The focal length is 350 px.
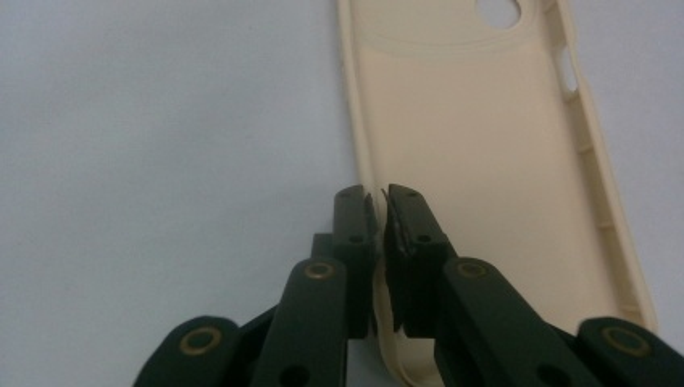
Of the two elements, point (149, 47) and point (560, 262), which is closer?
point (560, 262)

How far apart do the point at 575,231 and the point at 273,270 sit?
0.308 ft

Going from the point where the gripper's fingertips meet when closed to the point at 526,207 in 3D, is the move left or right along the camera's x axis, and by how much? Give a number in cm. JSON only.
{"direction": "right", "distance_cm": 4.6}

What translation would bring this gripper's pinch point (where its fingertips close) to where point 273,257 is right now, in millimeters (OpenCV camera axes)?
(-32, 13, 0)

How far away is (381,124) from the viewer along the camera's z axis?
110mm

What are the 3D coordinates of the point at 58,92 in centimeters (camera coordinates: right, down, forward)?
(-9.6, -3.4, 11.8)

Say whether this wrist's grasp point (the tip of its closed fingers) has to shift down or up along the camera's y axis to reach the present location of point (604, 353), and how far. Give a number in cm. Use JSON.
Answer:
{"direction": "down", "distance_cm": 1.7}

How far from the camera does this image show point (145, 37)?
0.124m

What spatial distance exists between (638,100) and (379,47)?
104 mm

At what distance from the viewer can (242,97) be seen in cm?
12.2

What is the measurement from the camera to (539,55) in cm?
12.1

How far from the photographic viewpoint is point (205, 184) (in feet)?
0.381

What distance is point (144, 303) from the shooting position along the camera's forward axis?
4.27 inches

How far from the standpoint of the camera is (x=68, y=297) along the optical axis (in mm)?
107

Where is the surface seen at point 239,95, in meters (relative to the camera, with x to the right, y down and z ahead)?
(-0.036, -0.034, 0.122)

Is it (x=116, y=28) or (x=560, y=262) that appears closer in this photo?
(x=560, y=262)

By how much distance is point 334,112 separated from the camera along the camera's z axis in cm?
11.0

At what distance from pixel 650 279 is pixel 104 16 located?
0.662 ft

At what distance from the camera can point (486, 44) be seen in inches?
4.74

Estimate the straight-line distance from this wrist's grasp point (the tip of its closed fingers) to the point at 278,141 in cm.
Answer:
4.1

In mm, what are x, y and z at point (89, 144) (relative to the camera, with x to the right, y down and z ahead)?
(-84, -17, 116)

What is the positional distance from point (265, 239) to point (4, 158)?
89 millimetres

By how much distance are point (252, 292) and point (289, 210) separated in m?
0.029

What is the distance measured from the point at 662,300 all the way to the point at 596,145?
5.1 cm
